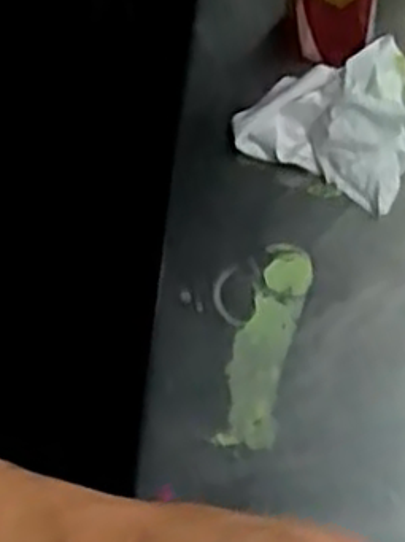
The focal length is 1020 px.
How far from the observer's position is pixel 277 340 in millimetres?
681

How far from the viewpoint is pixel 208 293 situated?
2.288 feet

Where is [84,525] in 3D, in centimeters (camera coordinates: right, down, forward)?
(-3.8, 8.3, 32.9)

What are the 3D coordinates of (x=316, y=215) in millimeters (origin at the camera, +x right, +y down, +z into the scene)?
(81, -39, 721)

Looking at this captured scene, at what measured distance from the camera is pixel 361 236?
0.711 m

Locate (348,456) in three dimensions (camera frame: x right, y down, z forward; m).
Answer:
(0.092, 0.117, 0.627)

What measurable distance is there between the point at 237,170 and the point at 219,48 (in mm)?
108

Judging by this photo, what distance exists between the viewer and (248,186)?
2.425 feet

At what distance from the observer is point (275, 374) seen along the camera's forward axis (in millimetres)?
671

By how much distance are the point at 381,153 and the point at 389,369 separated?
160mm

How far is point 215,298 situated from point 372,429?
0.466ft

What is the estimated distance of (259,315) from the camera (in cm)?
68.9

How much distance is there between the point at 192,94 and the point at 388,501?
342 millimetres

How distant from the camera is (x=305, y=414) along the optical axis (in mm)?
650

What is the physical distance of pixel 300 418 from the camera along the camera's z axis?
64.8 centimetres

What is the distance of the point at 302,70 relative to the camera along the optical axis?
75.6cm

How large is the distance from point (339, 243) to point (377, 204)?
0.133 ft

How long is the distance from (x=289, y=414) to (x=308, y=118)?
0.220 m
